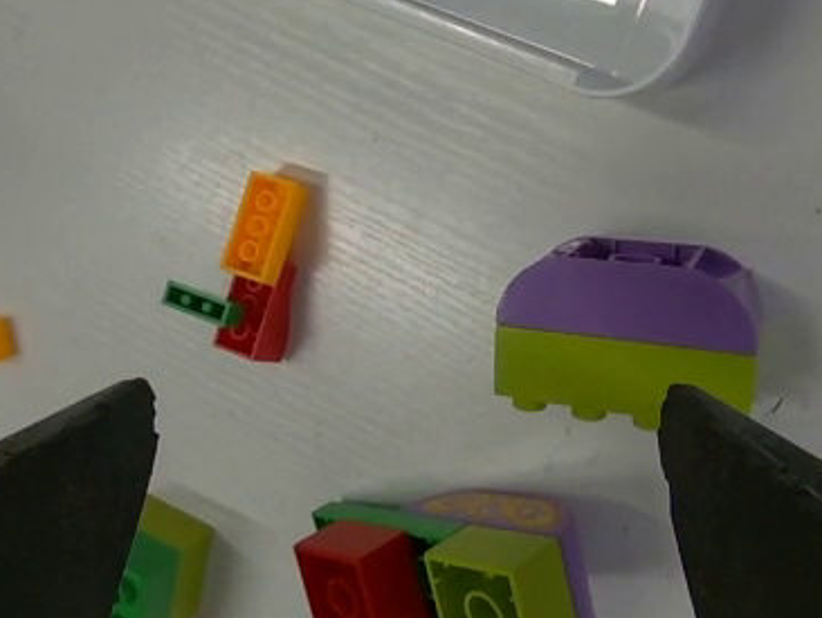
Prompt: Suppose the photo is turned upside down. Does the purple-on-lime lego @ (605, 286) end up nearer the top than the lime green brick @ (499, 583)?
Response: No

Prompt: Gripper yanks the purple-on-lime lego @ (605, 286) sideways, camera view: which way does it go, left or right?
Response: Left

